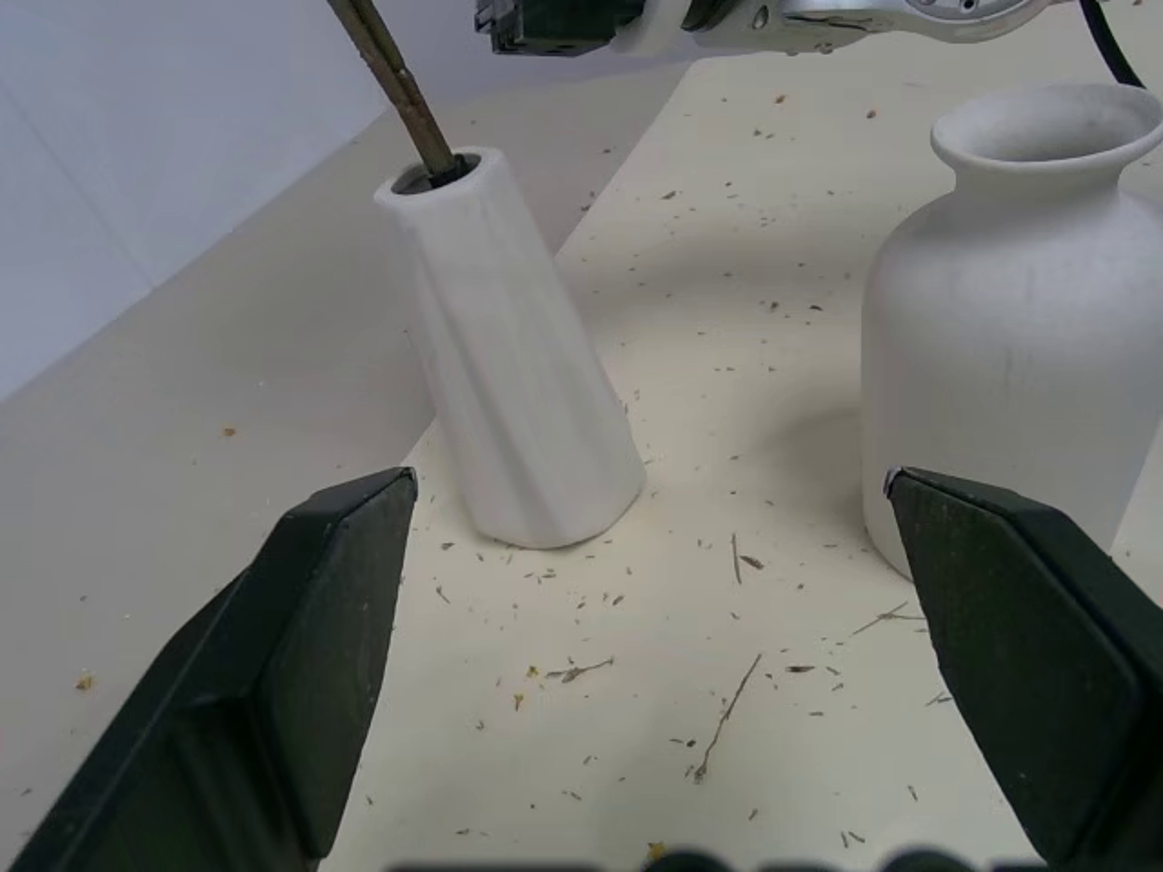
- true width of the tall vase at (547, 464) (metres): 0.051
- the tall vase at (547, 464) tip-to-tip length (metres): 0.121
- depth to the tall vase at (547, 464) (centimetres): 23.3
